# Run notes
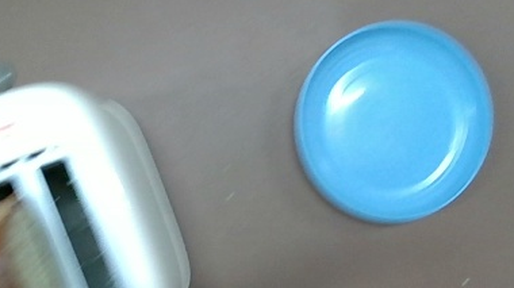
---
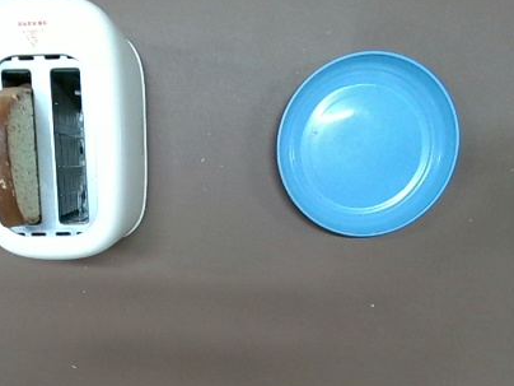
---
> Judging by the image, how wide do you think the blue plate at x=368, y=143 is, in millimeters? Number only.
197
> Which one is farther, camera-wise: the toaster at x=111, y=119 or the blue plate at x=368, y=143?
blue plate
